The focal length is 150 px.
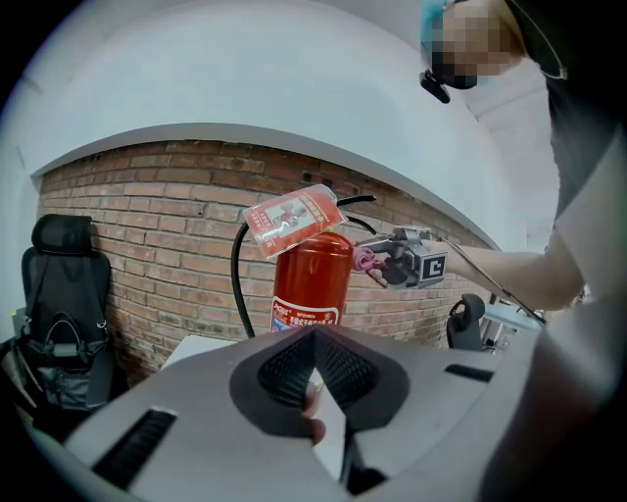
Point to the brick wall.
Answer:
(147, 225)

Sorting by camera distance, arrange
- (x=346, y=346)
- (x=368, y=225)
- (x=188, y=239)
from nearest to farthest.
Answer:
(x=346, y=346)
(x=368, y=225)
(x=188, y=239)

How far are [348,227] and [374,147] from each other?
0.973ft

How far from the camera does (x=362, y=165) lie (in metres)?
0.443

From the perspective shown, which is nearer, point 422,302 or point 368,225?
point 368,225

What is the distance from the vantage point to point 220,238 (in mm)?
443

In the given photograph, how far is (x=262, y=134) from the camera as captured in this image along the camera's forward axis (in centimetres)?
34.7

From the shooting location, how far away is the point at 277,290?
0.733ft

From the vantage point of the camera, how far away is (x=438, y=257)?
0.213 meters

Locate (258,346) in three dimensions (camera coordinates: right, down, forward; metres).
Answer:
(-0.031, 0.054, 0.073)

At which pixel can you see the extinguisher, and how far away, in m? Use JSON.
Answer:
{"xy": [311, 284], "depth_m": 0.203}

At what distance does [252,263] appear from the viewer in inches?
18.59

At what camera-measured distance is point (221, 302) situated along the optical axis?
0.454 metres

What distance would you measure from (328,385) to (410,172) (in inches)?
24.92

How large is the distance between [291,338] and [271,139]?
0.497 meters

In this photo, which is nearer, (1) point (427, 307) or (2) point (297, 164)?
(2) point (297, 164)

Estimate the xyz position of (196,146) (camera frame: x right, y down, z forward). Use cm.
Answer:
(-42.1, -38.5, 38.4)

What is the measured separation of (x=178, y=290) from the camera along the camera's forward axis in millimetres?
410

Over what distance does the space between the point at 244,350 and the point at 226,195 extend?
0.506 metres
